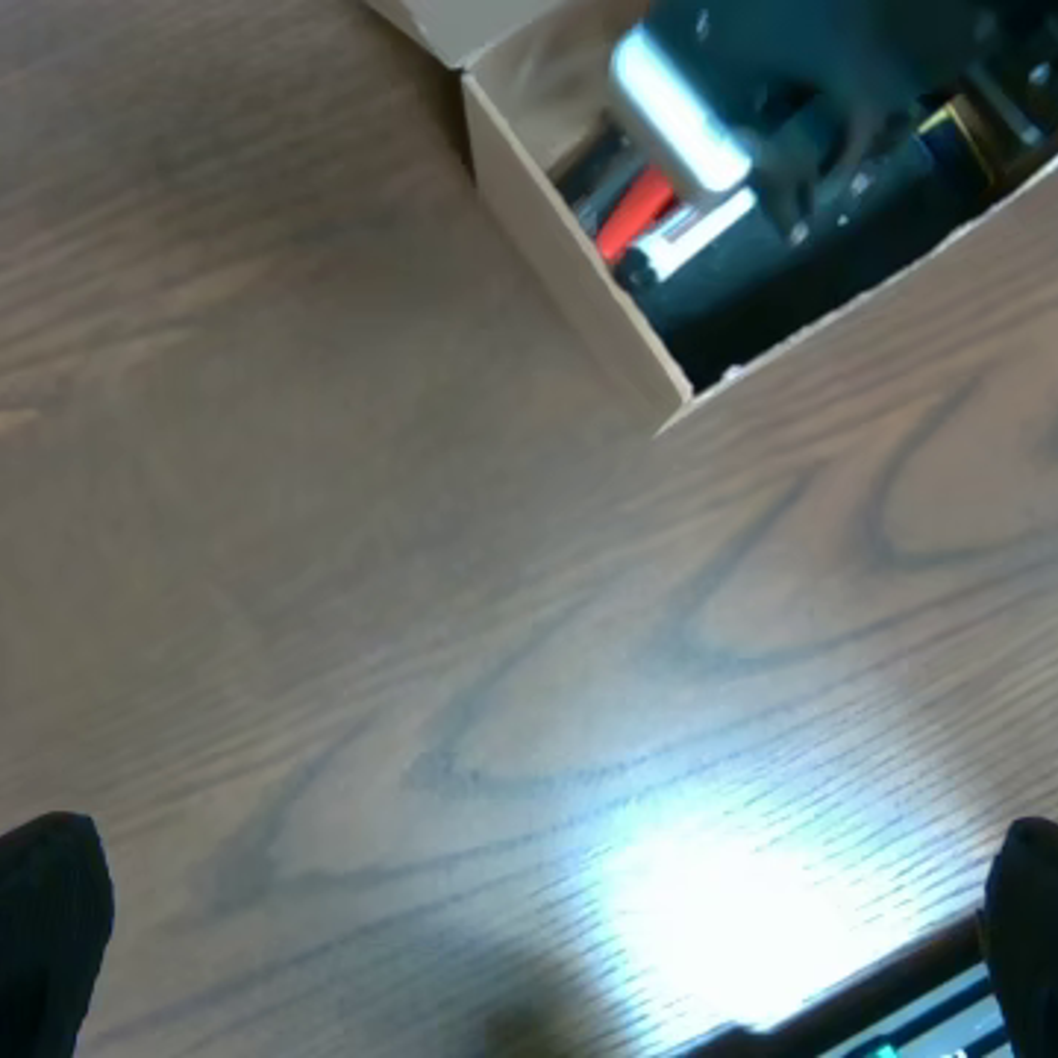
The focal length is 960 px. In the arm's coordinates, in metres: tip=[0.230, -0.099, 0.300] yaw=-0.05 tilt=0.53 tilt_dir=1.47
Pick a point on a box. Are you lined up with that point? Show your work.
Box: pixel (521, 45)
Where the gripper would land: (517, 664)
Offset right in the image: about -0.001 m
Offset up in the image: about 0.217 m
Image right, in the arm's axes = (cos(yaw), sin(yaw)) = (cos(-0.05), sin(-0.05)) = (0.999, -0.050)
Image up, in the arm's axes = (-sin(yaw), cos(yaw)) = (0.050, 0.999)
Move = offset right * image right + offset up * image up = -0.001 * (0.999, -0.050) + 0.217 * (0.050, 0.999) = (0.010, 0.217) m
Goal = tip + move = (0.230, -0.099) + (0.010, 0.217) = (0.240, 0.118) m
Distance to move = sqrt(0.010^2 + 0.217^2) = 0.217 m
Lined up (within 0.02 m)? 0.217 >= 0.02, so no
